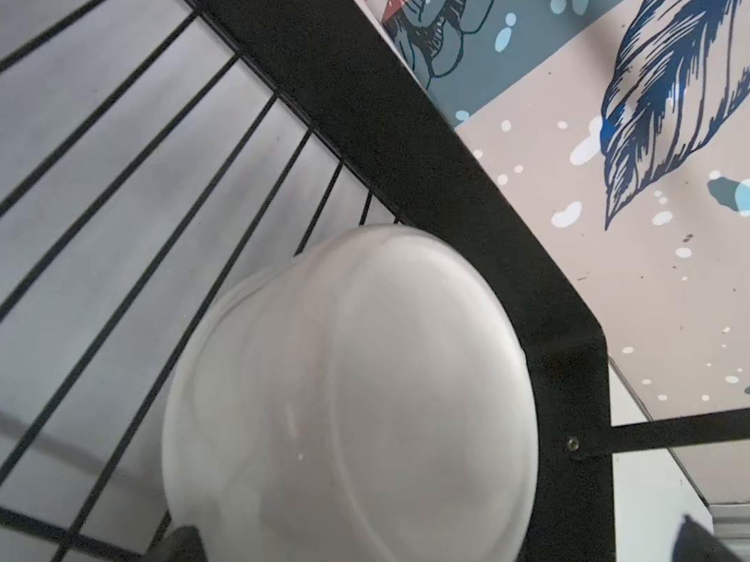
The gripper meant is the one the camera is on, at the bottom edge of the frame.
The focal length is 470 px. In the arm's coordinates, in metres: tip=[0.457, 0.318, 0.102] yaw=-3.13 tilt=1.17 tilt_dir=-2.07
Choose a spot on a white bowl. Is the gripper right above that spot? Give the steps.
White bowl: at (350, 452)
Where the gripper would land: (381, 546)
Gap right in the image ~ -0.011 m
Gap up in the image ~ 0.017 m
Image right, in the arm's axes = (cos(yaw), sin(yaw)) = (cos(-3.13), sin(-3.13)) = (-1.000, -0.012)
Image up, in the arm's axes = (-sin(yaw), cos(yaw)) = (0.012, -1.000)
Move = gap right * image right + gap up * image up = -0.011 * (-1.000, -0.012) + 0.017 * (0.012, -1.000) = (0.011, -0.017) m
Target = tip + move = (0.457, 0.318) + (0.011, -0.017) = (0.468, 0.301) m
Length of the move = sqrt(0.011**2 + (-0.017)**2) = 0.02025 m
Lined up (within 0.02 m)? 0.02025 >= 0.02, so no
